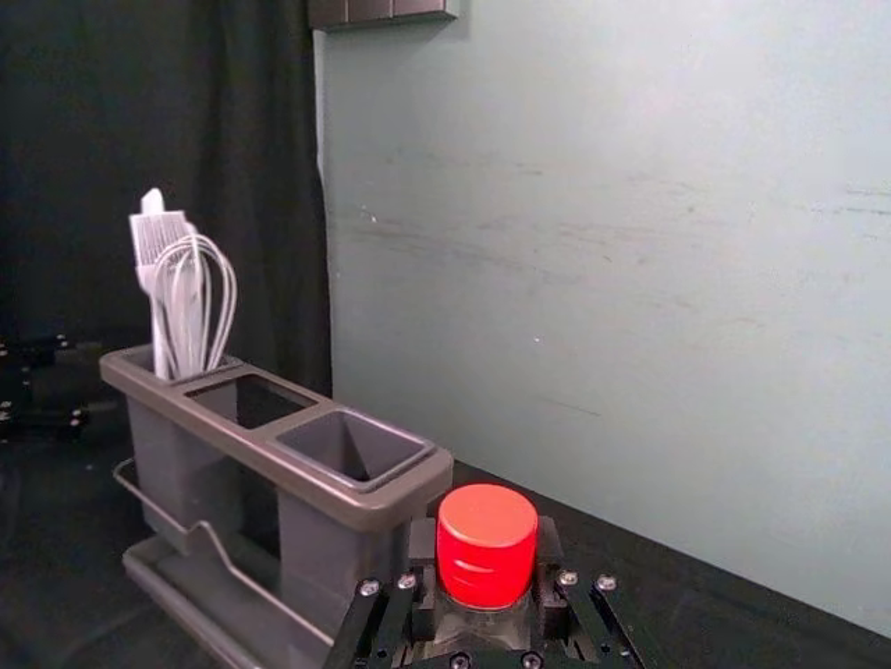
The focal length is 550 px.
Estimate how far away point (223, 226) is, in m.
0.892
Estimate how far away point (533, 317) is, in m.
0.800
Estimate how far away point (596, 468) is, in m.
0.803
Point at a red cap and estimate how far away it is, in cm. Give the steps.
Location: (487, 526)
Edges: (487, 484), (487, 608)
Span in the image = 608 - 484 = 124 px
Actual span: about 2.9 cm
Depth = focal length * actual span / span in the image = 550 * 2.9 / 124 = 12.9 cm
